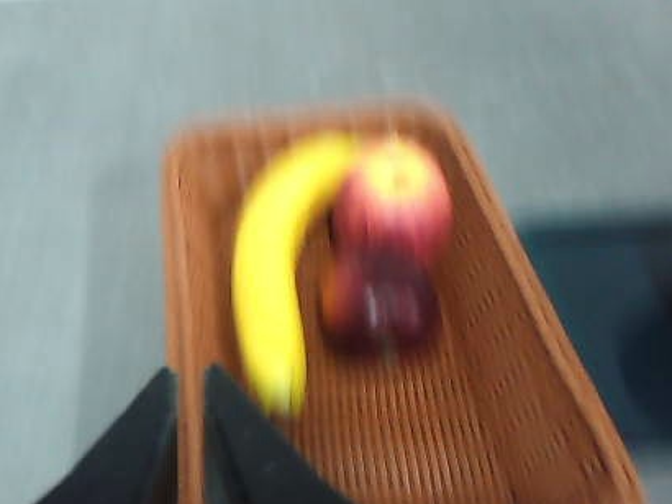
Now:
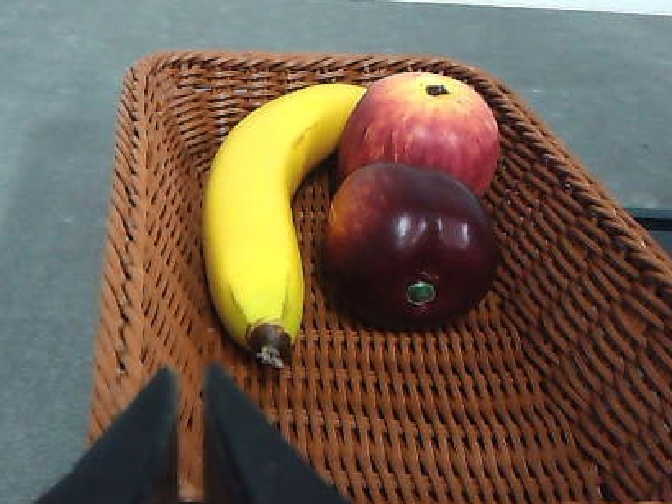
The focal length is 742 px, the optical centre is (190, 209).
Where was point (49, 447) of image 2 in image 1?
hidden
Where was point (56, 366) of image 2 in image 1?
hidden
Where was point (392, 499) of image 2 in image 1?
[366, 499]
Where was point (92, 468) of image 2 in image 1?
on the gripper
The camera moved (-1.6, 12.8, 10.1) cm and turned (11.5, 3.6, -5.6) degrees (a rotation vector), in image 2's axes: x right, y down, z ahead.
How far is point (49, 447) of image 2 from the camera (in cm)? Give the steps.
In image 1: hidden, so can't triangulate
Estimated depth ≈ 25.0 cm
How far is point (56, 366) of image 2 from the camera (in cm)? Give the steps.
In image 1: hidden, so can't triangulate
Estimated depth ≈ 28.1 cm
